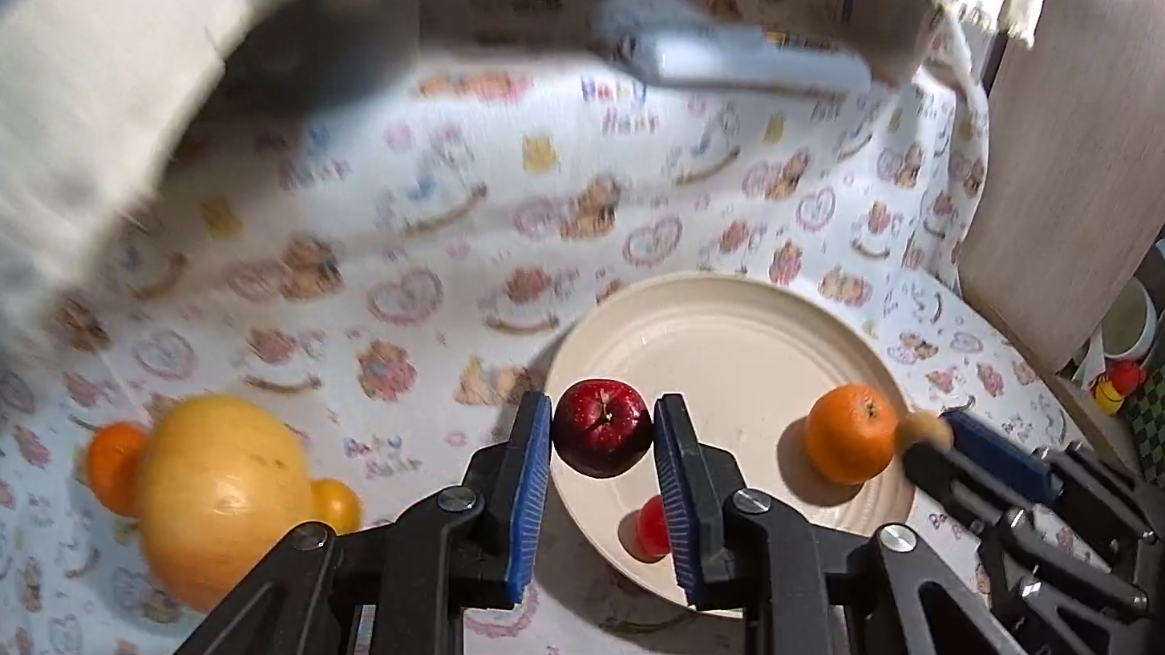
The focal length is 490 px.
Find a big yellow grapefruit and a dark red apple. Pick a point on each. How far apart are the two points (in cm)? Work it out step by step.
Big yellow grapefruit: pixel (214, 490), depth ≈ 11.4 cm
Dark red apple: pixel (600, 438), depth ≈ 12.0 cm
Gap across the image ≈ 12.9 cm
Depth gap = 12.0 - 11.4 = 0.6 cm
Distance = √(gap across the image² + depth gap²) = √(12.9² + 0.6²) = 12.9 cm
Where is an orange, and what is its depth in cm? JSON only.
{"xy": [851, 444], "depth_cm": 19.9}
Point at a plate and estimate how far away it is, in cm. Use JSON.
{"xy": [759, 322], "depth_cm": 28.5}
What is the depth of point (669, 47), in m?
0.198
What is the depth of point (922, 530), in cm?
19.8
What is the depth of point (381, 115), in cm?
16.6
